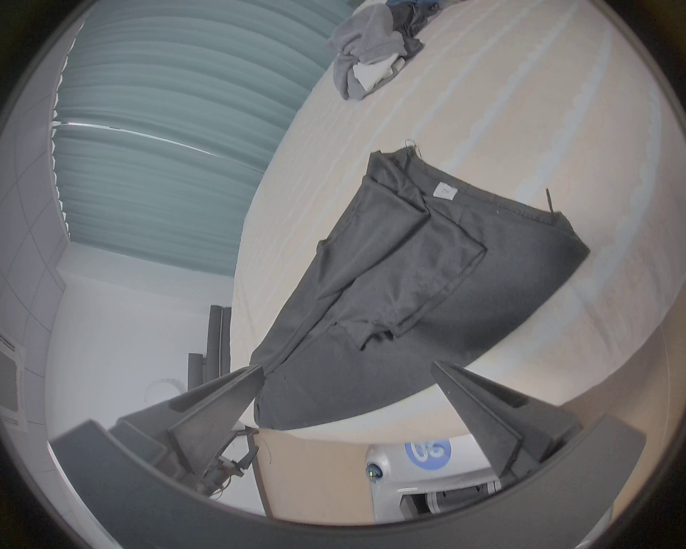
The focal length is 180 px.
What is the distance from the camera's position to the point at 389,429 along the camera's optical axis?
6.55 inches

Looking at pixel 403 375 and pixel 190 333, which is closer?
pixel 403 375

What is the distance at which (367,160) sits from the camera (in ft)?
0.842

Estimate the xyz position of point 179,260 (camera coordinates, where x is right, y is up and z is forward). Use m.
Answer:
(-2.096, 0.183, 1.902)

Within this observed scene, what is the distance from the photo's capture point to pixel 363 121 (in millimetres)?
283

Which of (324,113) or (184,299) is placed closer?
(324,113)

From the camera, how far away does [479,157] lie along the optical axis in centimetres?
12.9

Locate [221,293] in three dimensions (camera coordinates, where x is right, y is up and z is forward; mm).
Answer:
(-1681, -260, 2288)

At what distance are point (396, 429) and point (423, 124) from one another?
1.176ft

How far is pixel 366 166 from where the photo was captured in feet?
0.843

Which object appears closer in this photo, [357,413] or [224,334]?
[357,413]

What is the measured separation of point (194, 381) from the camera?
1.475 m

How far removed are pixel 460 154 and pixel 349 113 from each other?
326 mm

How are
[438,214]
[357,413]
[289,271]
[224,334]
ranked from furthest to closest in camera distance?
[224,334] > [289,271] > [357,413] > [438,214]

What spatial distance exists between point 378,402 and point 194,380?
2317mm

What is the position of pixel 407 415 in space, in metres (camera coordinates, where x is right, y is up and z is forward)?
(0.067, -0.143, 0.155)

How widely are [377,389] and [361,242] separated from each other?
6.70 inches

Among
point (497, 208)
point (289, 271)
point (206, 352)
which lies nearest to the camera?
point (497, 208)

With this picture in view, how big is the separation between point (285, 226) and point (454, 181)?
429mm

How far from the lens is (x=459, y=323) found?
0.130m

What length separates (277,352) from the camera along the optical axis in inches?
13.77

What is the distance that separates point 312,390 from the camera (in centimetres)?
25.5

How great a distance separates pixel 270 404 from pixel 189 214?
2.007m
